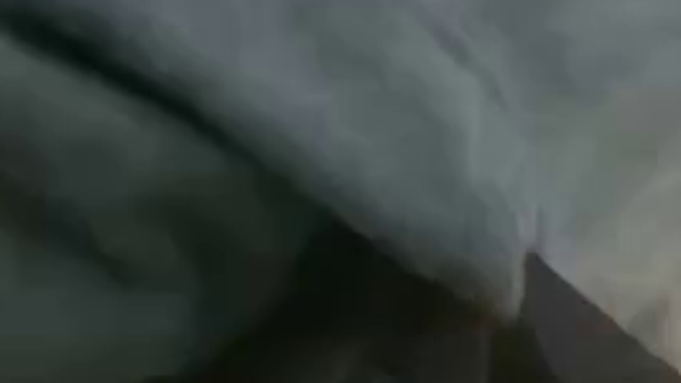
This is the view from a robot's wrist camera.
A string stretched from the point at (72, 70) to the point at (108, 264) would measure 2.7 cm.
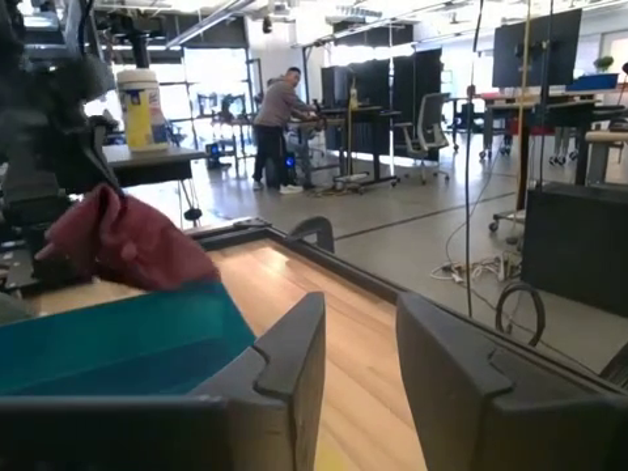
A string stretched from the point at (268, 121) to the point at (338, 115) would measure 74.9 cm.
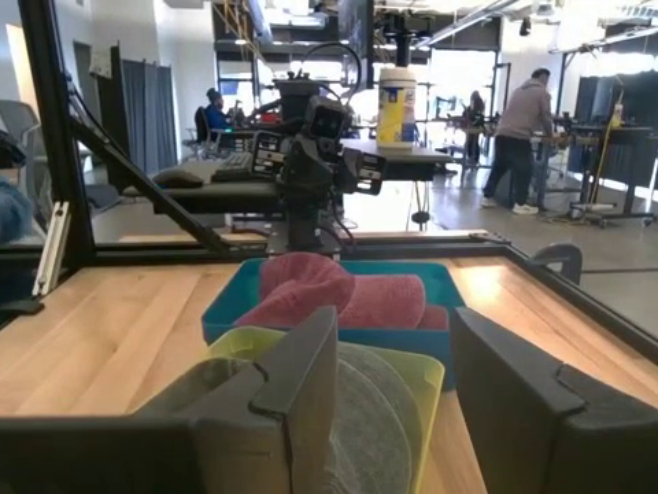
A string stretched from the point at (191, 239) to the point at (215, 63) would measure 447.0 cm.
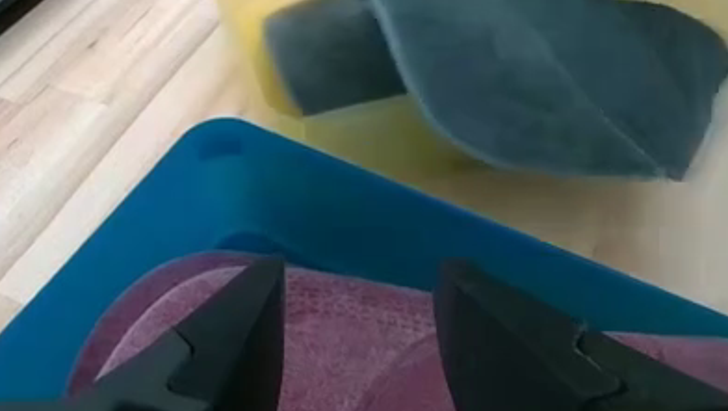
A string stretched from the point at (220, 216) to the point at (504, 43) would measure 15.7 cm.
